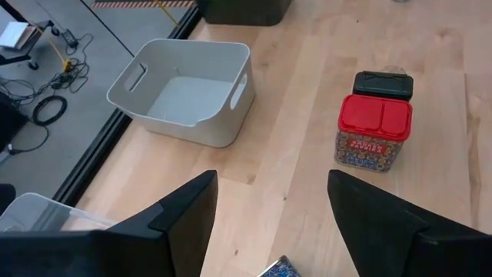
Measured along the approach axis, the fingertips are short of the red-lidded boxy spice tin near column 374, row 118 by 140 mm.
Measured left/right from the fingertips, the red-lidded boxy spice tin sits 114 mm to the right.
